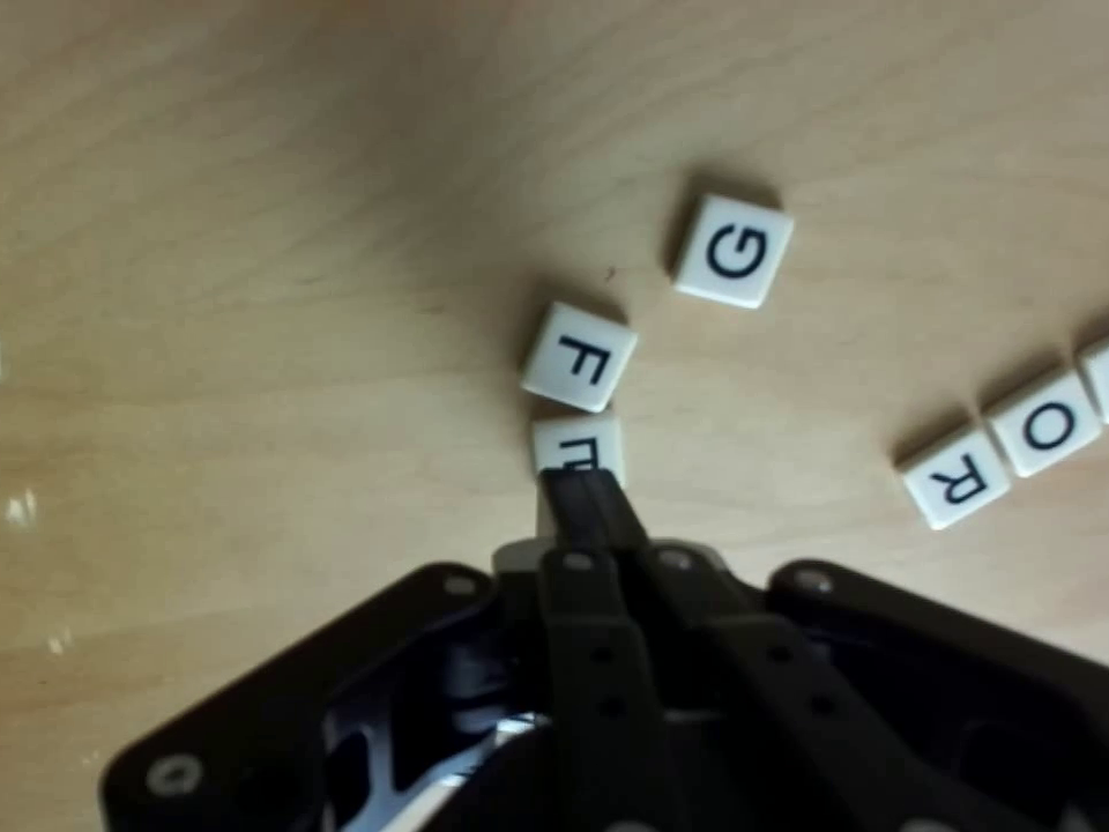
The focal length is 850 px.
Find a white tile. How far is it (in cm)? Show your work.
Position in the image: (739, 235)
Opposite edges: (719, 300), (749, 203)
Span in pixels = √((749 - 719)² + (300 - 203)²) = 102 px
Real span ≈ 1.9 cm
Depth = focal length · real span / span in pixels = 850 · 1.9 / 102 = 15.8 cm
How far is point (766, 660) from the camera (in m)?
0.10
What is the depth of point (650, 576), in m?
0.12
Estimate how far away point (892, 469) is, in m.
0.19
